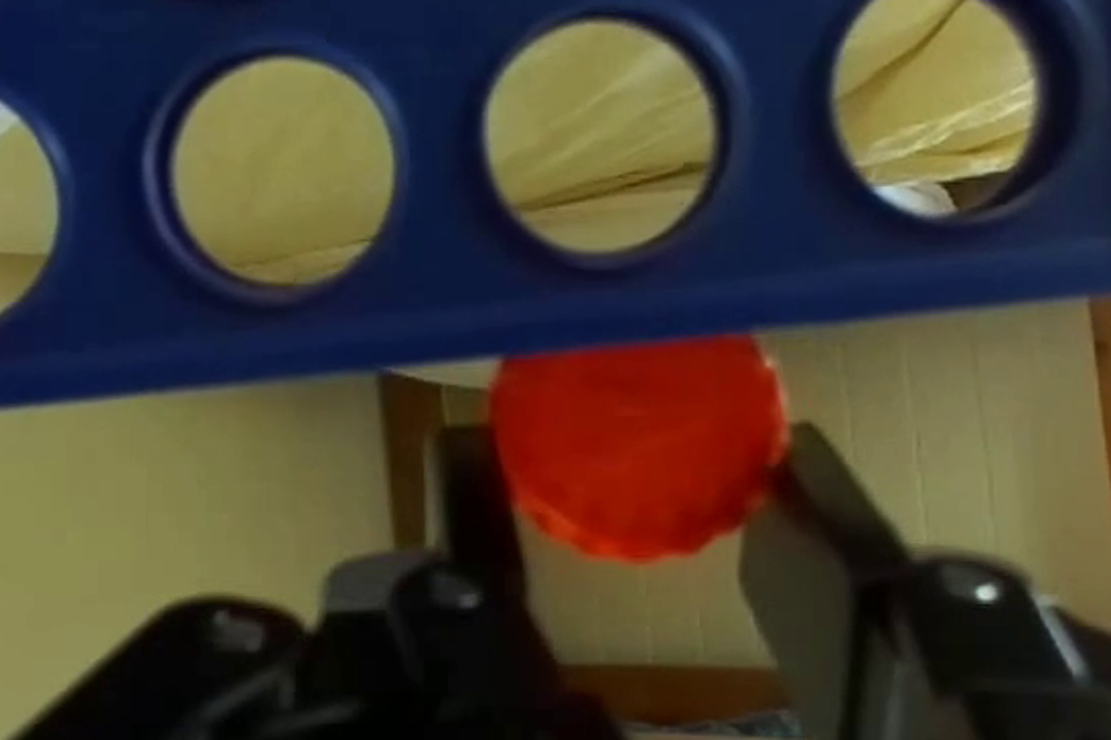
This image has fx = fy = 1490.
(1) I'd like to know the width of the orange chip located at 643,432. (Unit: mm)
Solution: 29 mm.
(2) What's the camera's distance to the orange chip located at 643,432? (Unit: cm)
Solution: 15.3 cm.
